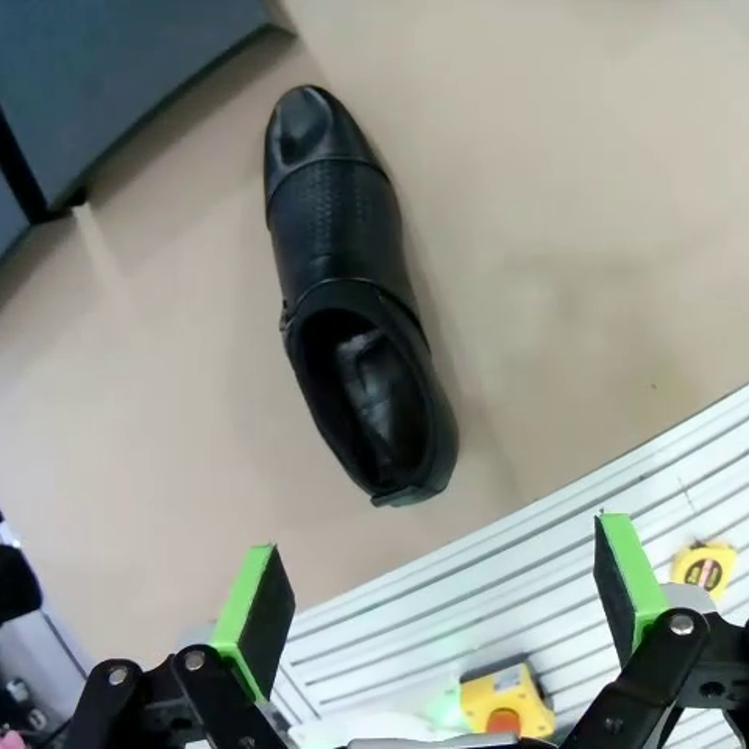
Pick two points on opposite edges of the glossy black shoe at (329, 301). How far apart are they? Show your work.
Physical span ≈ 7.3 cm
Edges: (283, 314), (410, 281)
Apparent span = √((410 - 283)² + (314 - 281)²) = 131 px
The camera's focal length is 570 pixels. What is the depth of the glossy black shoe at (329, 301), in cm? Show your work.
Distance from the camera = focal length × physical span / apparent span = 570 × 7.3 / 131 = 31.8 cm
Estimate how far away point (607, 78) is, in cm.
32.8
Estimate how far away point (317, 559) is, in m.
0.41
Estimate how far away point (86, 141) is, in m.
0.32
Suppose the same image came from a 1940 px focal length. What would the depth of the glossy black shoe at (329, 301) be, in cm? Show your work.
Distance from the camera = focal length × physical span / apparent span = 1940 × 7.3 / 131 = 108.1 cm
